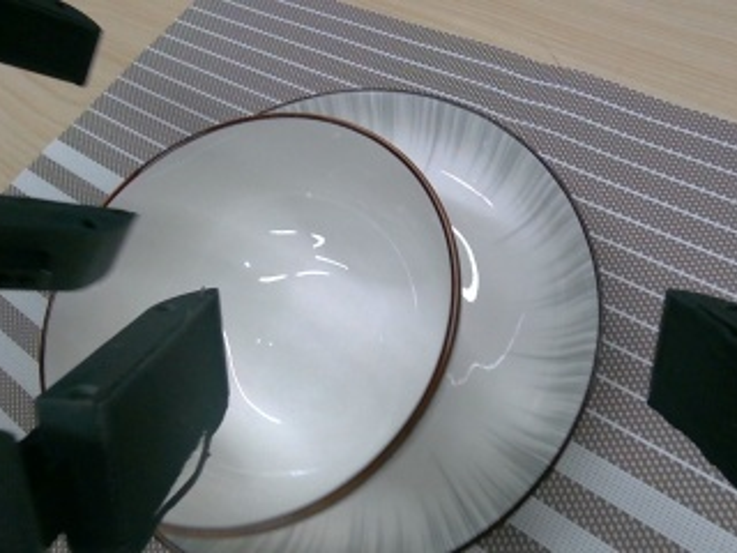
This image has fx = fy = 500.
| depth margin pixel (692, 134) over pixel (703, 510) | 55 mm. |
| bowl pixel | (289, 302) |
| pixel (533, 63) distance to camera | 240 mm. |
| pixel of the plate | (530, 286) |
